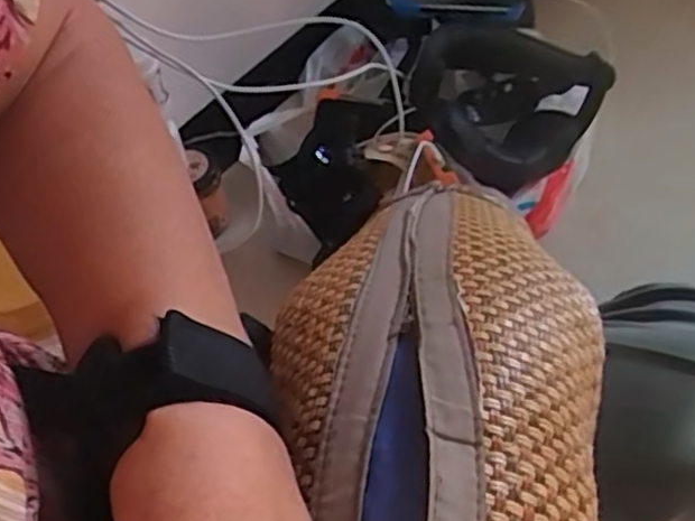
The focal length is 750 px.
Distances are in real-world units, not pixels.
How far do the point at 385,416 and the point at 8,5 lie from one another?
17.2 centimetres

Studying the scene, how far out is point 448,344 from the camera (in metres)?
0.257

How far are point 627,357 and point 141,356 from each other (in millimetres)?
195

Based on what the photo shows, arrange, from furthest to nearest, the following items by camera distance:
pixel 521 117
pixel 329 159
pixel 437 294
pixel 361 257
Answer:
pixel 521 117
pixel 329 159
pixel 361 257
pixel 437 294

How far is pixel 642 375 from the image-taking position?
29.6 cm

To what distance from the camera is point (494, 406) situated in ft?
0.796

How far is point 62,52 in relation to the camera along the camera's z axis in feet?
0.796

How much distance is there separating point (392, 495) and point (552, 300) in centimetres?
10.4

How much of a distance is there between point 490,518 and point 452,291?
87 mm

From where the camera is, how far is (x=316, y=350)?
0.907 ft

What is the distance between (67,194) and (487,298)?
14.9 cm

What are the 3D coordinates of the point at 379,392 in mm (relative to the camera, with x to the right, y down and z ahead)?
(11, 44, 250)

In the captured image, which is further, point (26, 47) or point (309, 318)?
point (309, 318)

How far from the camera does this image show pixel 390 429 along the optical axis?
240 millimetres

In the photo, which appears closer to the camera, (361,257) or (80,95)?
(80,95)

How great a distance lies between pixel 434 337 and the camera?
0.848 feet

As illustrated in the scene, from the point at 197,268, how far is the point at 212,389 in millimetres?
51

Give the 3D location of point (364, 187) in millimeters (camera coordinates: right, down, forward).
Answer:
(15, -63, 654)

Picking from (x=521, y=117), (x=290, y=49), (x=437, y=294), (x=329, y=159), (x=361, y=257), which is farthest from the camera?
(x=290, y=49)

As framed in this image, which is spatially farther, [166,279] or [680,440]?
[680,440]

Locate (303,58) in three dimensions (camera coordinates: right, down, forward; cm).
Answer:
(-5.4, -24.3, 91.1)

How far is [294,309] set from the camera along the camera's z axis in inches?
11.94

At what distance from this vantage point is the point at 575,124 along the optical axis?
2.558ft
